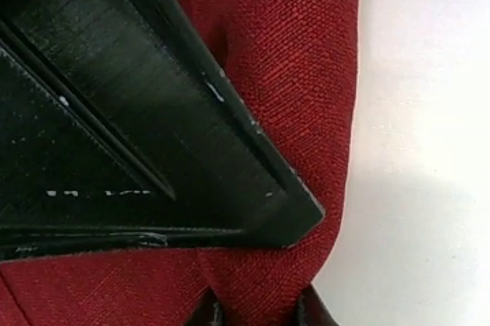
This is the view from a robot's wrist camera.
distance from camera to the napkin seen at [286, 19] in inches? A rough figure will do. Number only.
5

